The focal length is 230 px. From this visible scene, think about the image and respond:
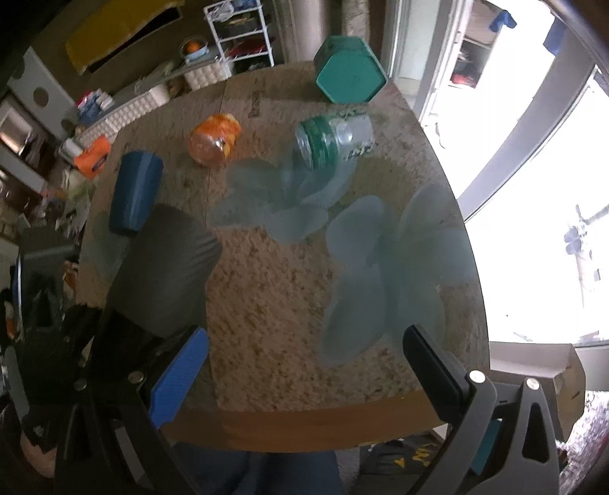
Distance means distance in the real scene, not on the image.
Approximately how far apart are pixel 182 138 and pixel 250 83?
0.570 ft

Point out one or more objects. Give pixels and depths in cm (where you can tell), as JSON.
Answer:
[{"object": "orange cup", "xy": [215, 139], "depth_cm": 24.4}, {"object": "green-and-clear cup", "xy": [334, 141]}, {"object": "teal hexagonal cup", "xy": [348, 75], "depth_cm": 25.6}]

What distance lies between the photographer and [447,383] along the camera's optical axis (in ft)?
0.215

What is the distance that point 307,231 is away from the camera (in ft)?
0.844

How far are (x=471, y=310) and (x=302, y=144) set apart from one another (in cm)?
27.3

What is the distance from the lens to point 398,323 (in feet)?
0.727

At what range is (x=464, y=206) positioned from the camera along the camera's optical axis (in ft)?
2.107

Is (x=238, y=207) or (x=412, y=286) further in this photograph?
(x=238, y=207)

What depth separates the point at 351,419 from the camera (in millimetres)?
199

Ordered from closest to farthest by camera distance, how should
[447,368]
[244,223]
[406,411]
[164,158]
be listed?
1. [447,368]
2. [406,411]
3. [244,223]
4. [164,158]

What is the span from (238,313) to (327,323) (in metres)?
0.096

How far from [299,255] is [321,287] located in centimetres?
4.2

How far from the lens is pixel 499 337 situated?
0.402 meters

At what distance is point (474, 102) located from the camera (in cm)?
110.4

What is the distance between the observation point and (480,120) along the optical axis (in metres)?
1.142

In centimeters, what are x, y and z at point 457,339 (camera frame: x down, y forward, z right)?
(8.9, 20.8, 16.6)

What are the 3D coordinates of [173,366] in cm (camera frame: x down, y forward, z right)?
(4.2, 7.4, -5.3)
